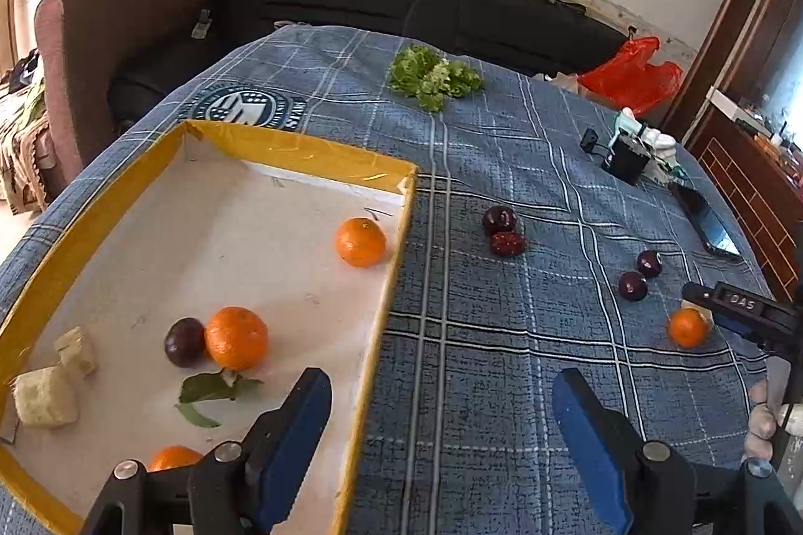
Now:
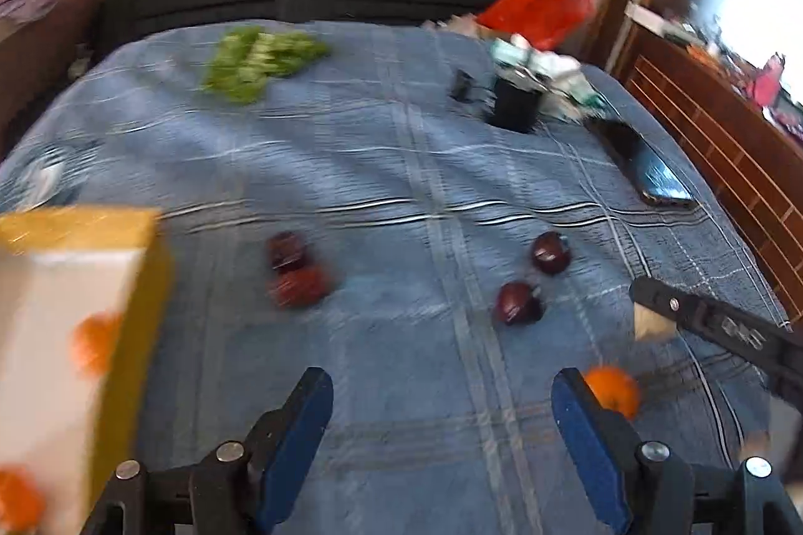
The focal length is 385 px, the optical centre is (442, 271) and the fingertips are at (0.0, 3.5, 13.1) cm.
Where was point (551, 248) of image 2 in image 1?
[650, 260]
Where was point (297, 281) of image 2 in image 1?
[508, 239]
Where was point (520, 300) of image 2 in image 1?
[634, 283]
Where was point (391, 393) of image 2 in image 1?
[562, 318]
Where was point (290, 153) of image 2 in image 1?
[482, 157]
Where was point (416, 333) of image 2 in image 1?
[576, 289]
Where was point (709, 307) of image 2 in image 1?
[722, 289]
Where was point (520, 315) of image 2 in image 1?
[634, 292]
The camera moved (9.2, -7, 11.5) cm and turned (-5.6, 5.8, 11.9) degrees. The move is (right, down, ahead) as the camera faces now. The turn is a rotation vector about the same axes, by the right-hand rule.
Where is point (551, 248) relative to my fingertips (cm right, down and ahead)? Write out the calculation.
Same point in image 1: (650, 260)
Lens distortion: too large to triangulate
Depth by eye ≈ 24.9 cm
Right of the camera ≈ 7.2 cm
Down from the camera ≈ -1.6 cm
From the fingertips = (right, down, depth) - fingertips = (7.2, -1.6, 24.9) - (0.0, 3.5, 13.1) = (7.2, -5.1, 11.8) cm
Would the fingertips close on that exact spot? no
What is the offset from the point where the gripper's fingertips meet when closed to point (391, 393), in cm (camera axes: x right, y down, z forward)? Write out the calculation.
Same point in image 1: (562, 318)
Lens distortion: small
Without the rotation = (562, 318) rotated by (5.6, -5.8, -11.9) degrees = (523, 259)
Parallax in y = 259 - 393 = -134 px
Pixels from centre = 259 - 271 = -12 px
Depth = (focal length × move down - pixels from centre × move ahead) / parallax = (385 × (-7) - (-12) × 11.5) / (-134) = (-2695 - (-138)) / (-134) = -2557 / (-134) = 19.1 cm
Right of the camera ≈ -2.6 cm
Down from the camera ≈ 6.3 cm
From the fingertips = (right, down, depth) - fingertips = (-2.6, 6.3, 19.1) - (0.0, 3.5, 13.1) = (-2.6, 2.8, 6.0) cm
Would the fingertips close on that exact spot? no
